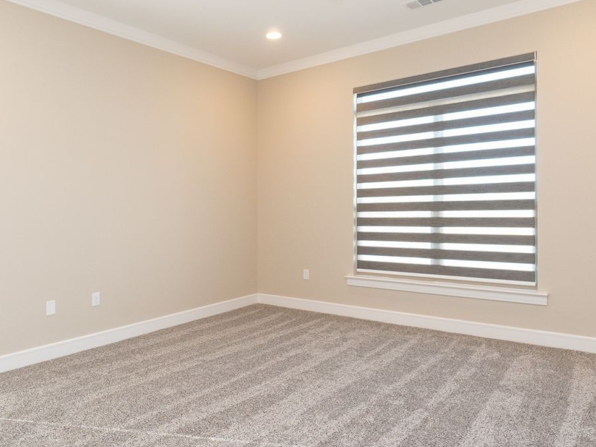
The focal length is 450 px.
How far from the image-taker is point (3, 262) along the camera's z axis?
131 inches

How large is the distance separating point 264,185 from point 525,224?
2.96 m

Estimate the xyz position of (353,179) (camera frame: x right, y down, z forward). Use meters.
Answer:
(0.60, -0.50, 4.99)

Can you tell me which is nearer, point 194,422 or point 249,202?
point 194,422

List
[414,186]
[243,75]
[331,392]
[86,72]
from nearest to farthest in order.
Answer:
[331,392], [86,72], [414,186], [243,75]

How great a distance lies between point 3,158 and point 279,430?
2.80 meters

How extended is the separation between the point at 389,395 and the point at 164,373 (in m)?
1.60

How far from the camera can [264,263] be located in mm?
5758

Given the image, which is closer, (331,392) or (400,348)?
(331,392)

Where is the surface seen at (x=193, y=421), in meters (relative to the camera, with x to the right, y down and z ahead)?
(-0.60, 1.12, 2.59)

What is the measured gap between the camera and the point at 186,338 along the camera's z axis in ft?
13.9

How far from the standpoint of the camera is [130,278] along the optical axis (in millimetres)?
4262

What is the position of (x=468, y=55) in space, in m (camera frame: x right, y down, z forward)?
(1.58, -1.58, 4.22)

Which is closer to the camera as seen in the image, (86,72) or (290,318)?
(86,72)

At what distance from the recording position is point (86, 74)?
12.5 ft

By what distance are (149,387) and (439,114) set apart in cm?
352

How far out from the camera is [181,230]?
4.76m

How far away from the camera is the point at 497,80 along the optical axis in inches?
162

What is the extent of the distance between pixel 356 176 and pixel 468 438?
9.95 ft

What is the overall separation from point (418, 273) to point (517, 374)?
4.78 feet

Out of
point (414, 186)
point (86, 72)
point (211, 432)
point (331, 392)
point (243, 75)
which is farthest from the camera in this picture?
point (243, 75)

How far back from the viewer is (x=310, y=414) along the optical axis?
8.92ft

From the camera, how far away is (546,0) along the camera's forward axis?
150 inches
